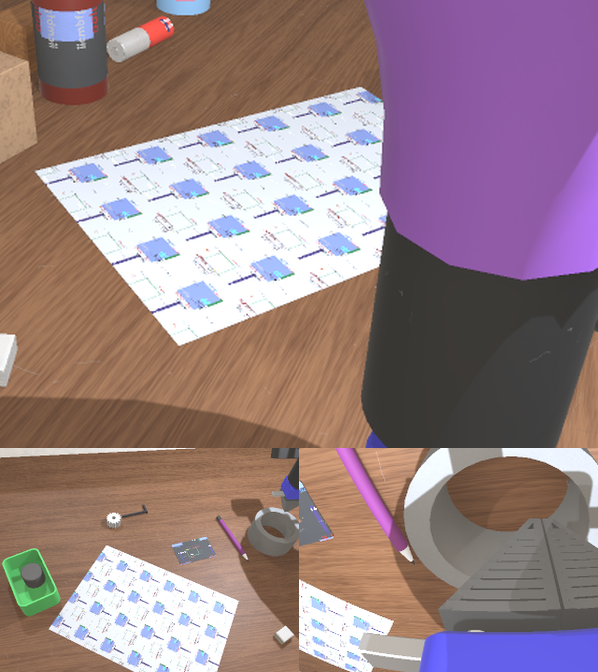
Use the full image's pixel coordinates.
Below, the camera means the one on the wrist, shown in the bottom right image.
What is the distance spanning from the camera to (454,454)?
107 millimetres

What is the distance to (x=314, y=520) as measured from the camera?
21.0cm

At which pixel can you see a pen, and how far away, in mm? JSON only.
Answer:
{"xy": [359, 474], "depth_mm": 165}

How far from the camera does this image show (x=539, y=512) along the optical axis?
0.574 feet

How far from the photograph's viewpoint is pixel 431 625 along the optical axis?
11.20 inches

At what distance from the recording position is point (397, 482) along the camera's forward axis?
0.575 ft

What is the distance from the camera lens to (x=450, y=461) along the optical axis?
10.9 centimetres
